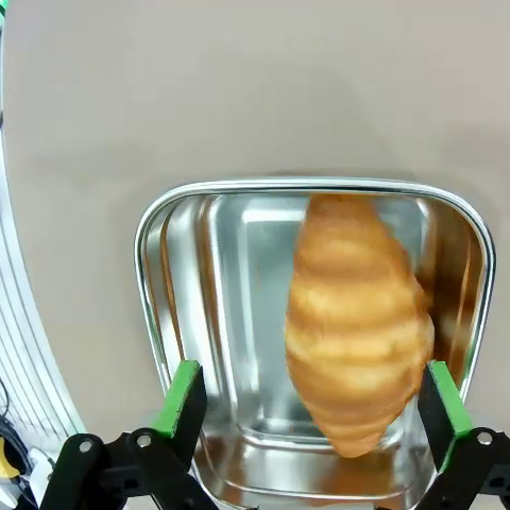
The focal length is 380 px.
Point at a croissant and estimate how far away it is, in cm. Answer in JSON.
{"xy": [358, 326], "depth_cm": 14.9}
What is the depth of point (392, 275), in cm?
15.2
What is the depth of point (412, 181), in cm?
16.7
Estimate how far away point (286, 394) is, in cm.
21.8
